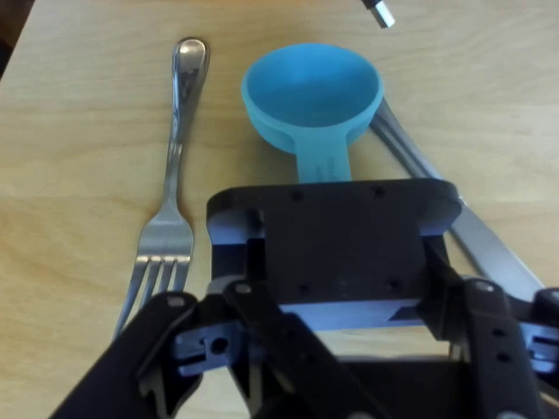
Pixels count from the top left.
Prompt: width of the blue spoon?
Response: 6.6 centimetres

Prompt: Estimate the distance from the camera to the blue spoon.
Response: 23.6 centimetres

